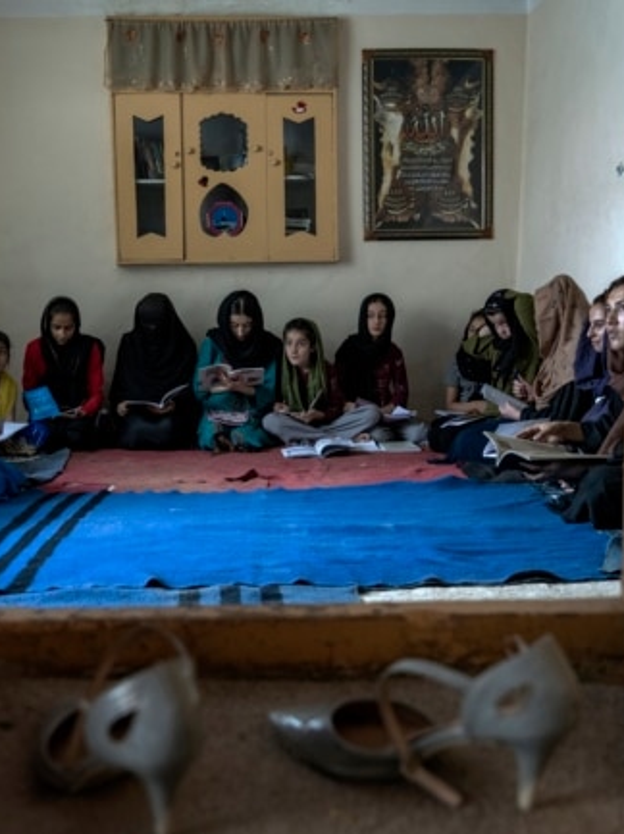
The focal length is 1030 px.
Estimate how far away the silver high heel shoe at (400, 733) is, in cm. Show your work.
Opposite edges: (276, 740), (579, 684)
True span across the view ≈ 23.6 cm
Span in pixels = √((579 - 276)² + (740 - 684)²) = 308 px
Depth = focal length · true span / span in pixels = 1030 · 23.6 / 308 = 78.9 cm
